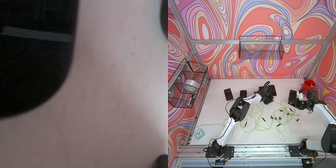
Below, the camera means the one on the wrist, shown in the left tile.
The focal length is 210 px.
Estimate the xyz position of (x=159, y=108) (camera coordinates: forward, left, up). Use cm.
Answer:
(8.2, -3.0, -1.0)

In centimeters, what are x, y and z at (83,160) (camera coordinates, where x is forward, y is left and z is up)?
(7.4, -0.1, -2.3)

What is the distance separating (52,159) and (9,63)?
0.030 metres

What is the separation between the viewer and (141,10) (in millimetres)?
61

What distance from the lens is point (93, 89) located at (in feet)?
0.214

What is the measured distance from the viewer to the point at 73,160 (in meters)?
0.072

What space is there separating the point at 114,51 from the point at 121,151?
37mm

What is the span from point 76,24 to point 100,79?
1.7 cm

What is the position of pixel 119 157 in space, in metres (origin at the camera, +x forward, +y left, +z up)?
(0.082, -0.014, -0.026)

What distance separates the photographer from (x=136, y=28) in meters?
0.063

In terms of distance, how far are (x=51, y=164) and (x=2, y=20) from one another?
0.040 meters

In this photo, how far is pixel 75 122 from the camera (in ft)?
0.220

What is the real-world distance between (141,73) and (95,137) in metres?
0.024

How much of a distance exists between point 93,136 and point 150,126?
2.5 centimetres

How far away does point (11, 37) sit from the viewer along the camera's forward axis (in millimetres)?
49

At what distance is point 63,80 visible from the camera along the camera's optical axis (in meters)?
0.058

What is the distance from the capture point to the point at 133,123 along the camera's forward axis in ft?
0.257

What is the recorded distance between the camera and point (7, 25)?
48mm
